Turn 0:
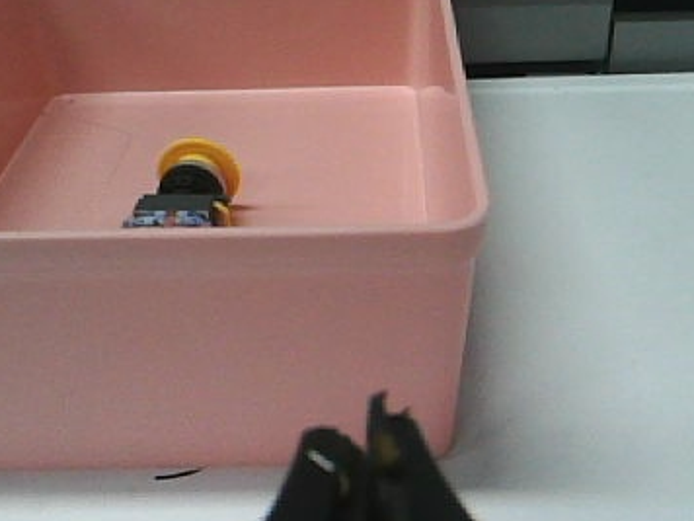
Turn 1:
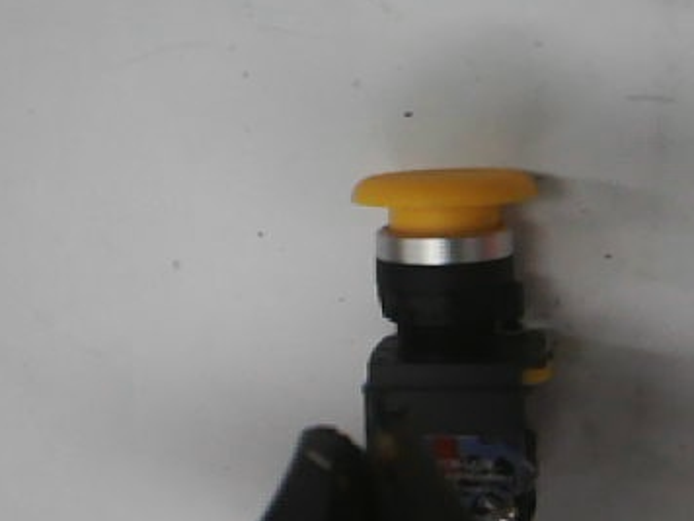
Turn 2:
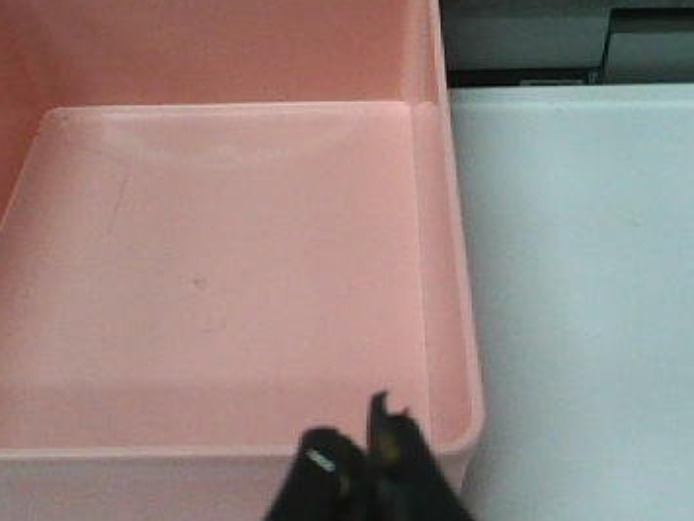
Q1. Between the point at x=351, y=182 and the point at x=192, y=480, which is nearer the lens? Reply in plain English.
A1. Between the point at x=192, y=480 and the point at x=351, y=182, the lens is nearest to the point at x=192, y=480.

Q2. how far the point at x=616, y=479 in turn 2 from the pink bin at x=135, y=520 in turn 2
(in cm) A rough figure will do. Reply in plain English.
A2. Between the point at x=616, y=479 in turn 2 and the pink bin at x=135, y=520 in turn 2, the distance is 19 centimetres.

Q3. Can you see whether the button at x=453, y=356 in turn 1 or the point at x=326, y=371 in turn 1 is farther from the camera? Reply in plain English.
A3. Of the button at x=453, y=356 in turn 1 and the point at x=326, y=371 in turn 1, the more distant from the viewpoint is the point at x=326, y=371 in turn 1.

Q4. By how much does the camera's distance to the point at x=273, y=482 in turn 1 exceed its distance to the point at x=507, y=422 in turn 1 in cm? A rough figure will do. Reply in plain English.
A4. Compared with the point at x=507, y=422 in turn 1, the point at x=273, y=482 in turn 1 is farther from the lens by 4 centimetres.

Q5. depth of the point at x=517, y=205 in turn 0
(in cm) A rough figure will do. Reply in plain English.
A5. The camera sees the point at x=517, y=205 in turn 0 at a depth of 46 centimetres.

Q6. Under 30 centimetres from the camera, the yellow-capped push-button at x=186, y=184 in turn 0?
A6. No

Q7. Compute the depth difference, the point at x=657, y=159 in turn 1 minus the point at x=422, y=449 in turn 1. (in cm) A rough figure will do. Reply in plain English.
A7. The difference in camera distance, the point at x=657, y=159 in turn 1 minus the point at x=422, y=449 in turn 1, is 11 centimetres.

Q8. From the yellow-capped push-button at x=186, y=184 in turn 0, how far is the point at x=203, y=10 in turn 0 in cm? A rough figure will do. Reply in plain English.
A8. The 3D distance between the yellow-capped push-button at x=186, y=184 in turn 0 and the point at x=203, y=10 in turn 0 comes to 17 centimetres.

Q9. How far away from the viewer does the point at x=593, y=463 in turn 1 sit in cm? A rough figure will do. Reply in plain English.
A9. The z-distance from the camera to the point at x=593, y=463 in turn 1 is 22 centimetres.

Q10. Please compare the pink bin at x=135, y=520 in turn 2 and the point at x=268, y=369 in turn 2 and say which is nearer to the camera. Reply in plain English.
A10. Depth-wise, of the pink bin at x=135, y=520 in turn 2 and the point at x=268, y=369 in turn 2, the nearer is the pink bin at x=135, y=520 in turn 2.

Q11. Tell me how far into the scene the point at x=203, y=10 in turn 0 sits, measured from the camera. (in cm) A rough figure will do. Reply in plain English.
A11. The depth at the point at x=203, y=10 in turn 0 is 55 centimetres.

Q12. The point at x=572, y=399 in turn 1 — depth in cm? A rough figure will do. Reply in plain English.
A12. Seen from the camera, the point at x=572, y=399 in turn 1 lies at a depth of 22 centimetres.

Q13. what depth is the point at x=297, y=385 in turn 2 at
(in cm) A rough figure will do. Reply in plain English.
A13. Judging by eye, the point at x=297, y=385 in turn 2 is 43 centimetres from the camera.

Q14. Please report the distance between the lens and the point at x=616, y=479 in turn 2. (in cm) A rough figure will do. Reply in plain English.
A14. From the lens, the point at x=616, y=479 in turn 2 is about 39 centimetres away.

